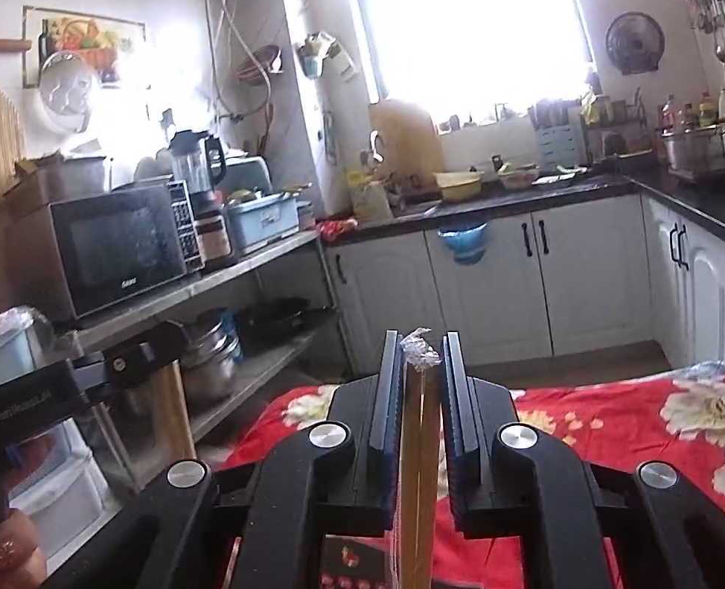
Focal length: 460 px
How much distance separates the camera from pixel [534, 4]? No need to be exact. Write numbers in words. One hundred eighty centimetres.
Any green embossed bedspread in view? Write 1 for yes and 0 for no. 0
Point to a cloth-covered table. [686, 415]
